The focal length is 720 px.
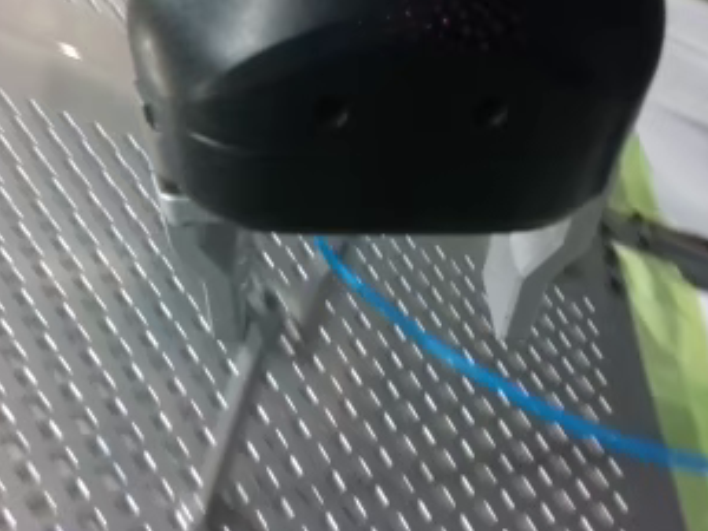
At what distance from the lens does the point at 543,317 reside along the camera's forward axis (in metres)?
0.440

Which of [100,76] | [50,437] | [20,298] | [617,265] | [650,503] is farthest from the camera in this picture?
[617,265]

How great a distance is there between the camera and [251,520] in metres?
0.289

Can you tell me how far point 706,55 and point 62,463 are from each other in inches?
35.88

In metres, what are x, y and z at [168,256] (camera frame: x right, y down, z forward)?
(-0.098, -0.005, 0.376)

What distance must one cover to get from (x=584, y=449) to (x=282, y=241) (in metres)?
0.197

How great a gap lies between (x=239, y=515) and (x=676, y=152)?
538mm

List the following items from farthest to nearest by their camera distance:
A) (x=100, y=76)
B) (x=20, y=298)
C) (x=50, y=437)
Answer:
(x=100, y=76)
(x=20, y=298)
(x=50, y=437)

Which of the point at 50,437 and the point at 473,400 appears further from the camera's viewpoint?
the point at 473,400

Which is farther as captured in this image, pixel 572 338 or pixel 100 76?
pixel 100 76

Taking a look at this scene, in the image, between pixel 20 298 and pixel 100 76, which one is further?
pixel 100 76

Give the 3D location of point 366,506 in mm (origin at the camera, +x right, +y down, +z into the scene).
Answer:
(6, 105, 310)

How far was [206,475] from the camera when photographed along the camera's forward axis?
11.62 inches

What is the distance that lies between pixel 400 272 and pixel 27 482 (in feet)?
0.764

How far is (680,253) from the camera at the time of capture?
54.9 centimetres

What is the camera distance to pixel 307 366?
1.160 feet

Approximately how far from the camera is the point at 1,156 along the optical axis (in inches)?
15.31

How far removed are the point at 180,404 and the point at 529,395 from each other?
0.187 meters

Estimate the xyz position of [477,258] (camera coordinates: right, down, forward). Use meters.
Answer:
(0.078, -0.004, 0.460)

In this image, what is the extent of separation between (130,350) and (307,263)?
118 millimetres

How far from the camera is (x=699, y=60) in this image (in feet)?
2.949

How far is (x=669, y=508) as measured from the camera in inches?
14.31

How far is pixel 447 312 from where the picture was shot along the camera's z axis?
415mm
